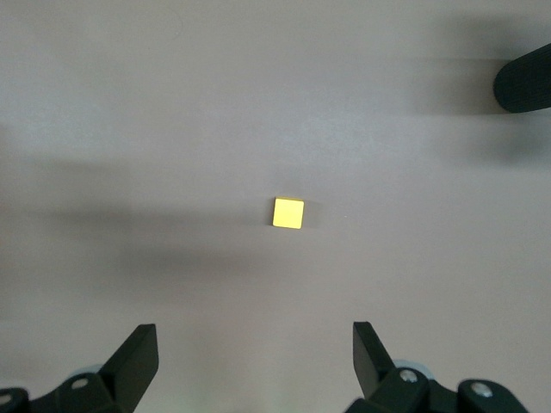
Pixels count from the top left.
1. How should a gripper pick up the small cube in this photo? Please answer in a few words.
Grip two opposite sides gently.
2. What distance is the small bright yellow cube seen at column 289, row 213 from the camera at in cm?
59.8 cm or so.
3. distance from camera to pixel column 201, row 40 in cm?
Close to 59.7 cm.
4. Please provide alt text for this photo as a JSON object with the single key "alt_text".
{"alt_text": "A small yellow cube on a plain grey surface, with black gripper parts at the lower edge and a dark rounded object at the upper right."}
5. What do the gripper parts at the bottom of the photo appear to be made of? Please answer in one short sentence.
They appear to be made of black plastic or dark-coated metal, with metallic fasteners.
